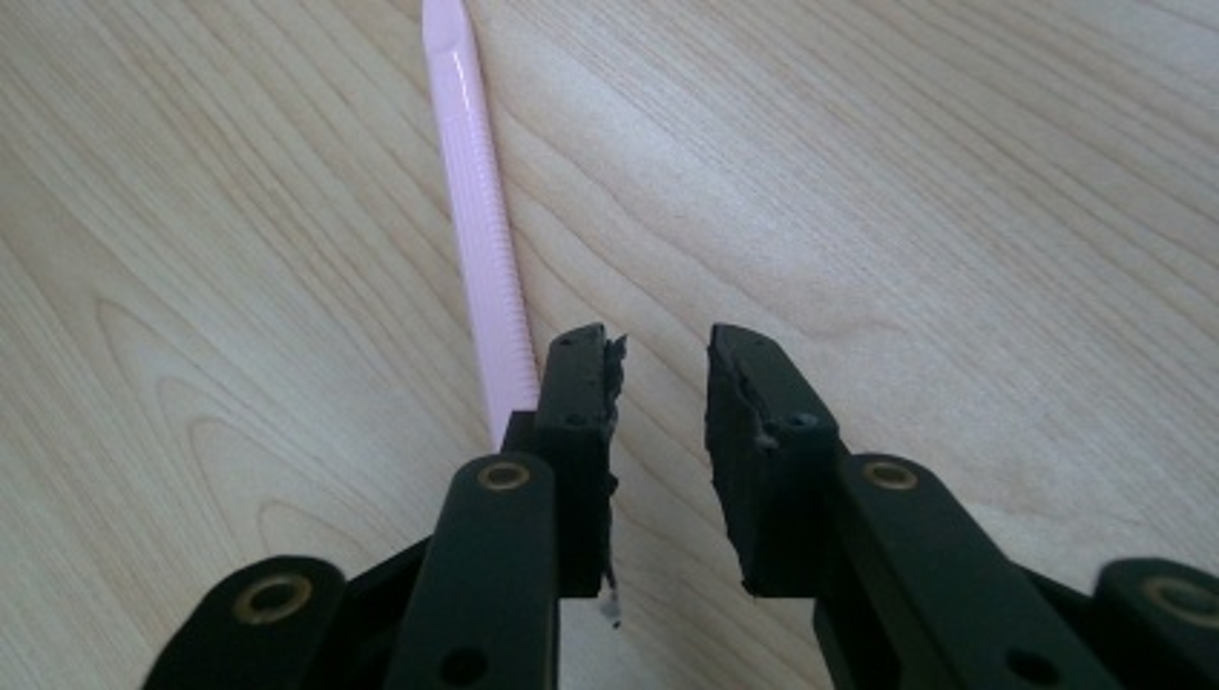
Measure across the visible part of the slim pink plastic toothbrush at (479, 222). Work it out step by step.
True span: about 1.1 cm
Edge pixels: (456, 226), (505, 218)
Span in the image = sqrt((505 - 456)^2 + (226 - 218)^2) = 50 px
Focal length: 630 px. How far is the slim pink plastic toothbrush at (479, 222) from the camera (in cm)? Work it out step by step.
Depth = focal length * true span / span in the image = 630 * 1.1 / 50 = 13.9 cm
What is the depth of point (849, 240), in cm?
13.0
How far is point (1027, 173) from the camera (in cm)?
12.4
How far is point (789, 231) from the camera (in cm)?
13.3
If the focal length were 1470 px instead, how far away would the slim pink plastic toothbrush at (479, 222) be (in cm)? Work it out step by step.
Depth = focal length * true span / span in the image = 1470 * 1.1 / 50 = 32.3 cm
